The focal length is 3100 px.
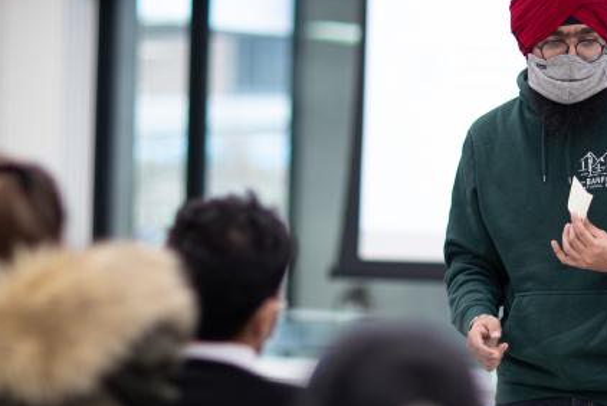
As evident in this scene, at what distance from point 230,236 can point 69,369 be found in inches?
33.2

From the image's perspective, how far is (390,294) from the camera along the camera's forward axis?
13.5 meters

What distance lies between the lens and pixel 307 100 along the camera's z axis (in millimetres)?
13930

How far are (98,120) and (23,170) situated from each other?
9834 millimetres

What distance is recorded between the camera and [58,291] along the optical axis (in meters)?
3.80

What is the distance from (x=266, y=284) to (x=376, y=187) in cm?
750

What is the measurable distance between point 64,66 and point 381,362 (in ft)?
36.6

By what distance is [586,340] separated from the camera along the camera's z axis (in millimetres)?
6362

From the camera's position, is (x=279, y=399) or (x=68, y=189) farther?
(x=68, y=189)

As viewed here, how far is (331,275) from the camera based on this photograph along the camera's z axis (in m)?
12.1

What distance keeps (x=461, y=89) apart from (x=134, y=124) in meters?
2.85

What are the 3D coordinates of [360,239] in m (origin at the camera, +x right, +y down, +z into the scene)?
(0.22, 0.14, 12.12)

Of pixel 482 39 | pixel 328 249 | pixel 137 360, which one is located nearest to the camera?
pixel 137 360

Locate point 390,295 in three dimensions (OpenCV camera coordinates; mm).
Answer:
(381, 406, 13547)

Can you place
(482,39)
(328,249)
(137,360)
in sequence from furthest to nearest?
1. (328,249)
2. (482,39)
3. (137,360)

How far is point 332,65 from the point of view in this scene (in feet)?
45.3

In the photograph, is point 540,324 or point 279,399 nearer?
point 279,399

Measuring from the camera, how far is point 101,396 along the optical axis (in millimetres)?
3933

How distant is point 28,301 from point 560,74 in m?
2.95

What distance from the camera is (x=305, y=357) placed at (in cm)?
1362

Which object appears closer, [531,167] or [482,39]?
[531,167]

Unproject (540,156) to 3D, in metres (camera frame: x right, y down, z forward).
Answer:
(0.52, -0.10, 6.77)

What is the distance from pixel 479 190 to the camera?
6859mm
